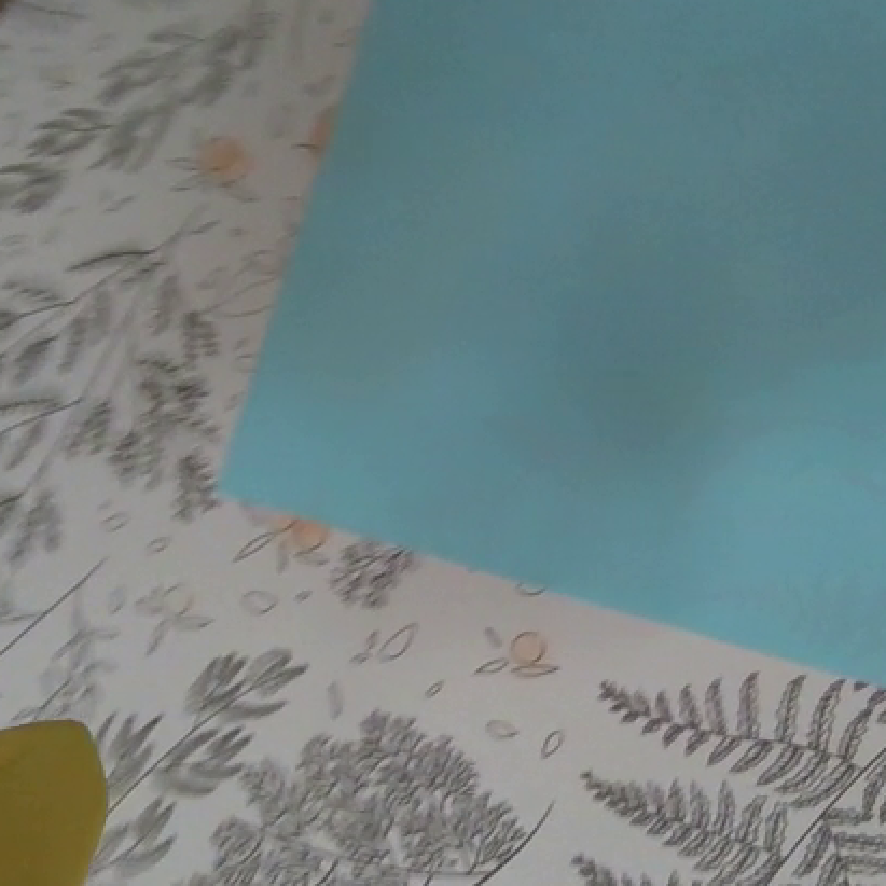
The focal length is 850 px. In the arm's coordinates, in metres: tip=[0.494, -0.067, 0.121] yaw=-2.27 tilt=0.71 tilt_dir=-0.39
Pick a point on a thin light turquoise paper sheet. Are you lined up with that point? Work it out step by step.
Thin light turquoise paper sheet: at (690, 315)
Where the gripper would land if lowered vertically: (629, 690)
Error right in the picture: about 0.019 m
Error up in the picture: about 0.086 m
Picture right, in the arm's axes = (cos(yaw), sin(yaw)) = (cos(-2.27), sin(-2.27)) = (-0.644, -0.765)
Picture up, in the arm's axes = (-sin(yaw), cos(yaw)) = (0.765, -0.644)
Move = error right * picture right + error up * picture up = 0.019 * (-0.644, -0.765) + 0.086 * (0.765, -0.644) = (0.054, -0.070) m
Goal = tip + move = (0.494, -0.067) + (0.054, -0.070) = (0.548, -0.137) m
Length of the move = sqrt(0.054^2 + (-0.070)^2) = 0.088 m
Lined up (within 0.02 m)? 0.088 >= 0.02, so no
